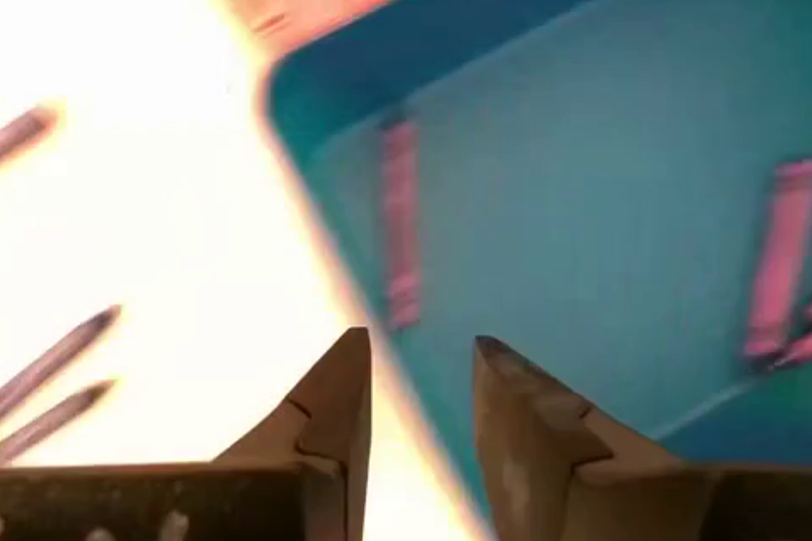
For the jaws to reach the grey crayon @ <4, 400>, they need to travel 16 cm to the left, 7 cm down and 9 cm forward.
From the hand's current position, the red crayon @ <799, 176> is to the right.
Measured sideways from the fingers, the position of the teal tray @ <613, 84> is 9 cm to the right.
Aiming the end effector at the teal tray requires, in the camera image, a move up.
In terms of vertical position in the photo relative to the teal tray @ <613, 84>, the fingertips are further down.
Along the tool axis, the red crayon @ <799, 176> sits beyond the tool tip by 13 cm.
